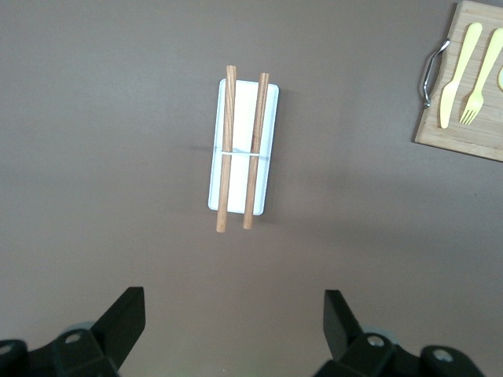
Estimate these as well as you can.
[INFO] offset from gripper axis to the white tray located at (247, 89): Left 2 mm, up 206 mm.
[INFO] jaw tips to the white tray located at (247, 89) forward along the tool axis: 381 mm.
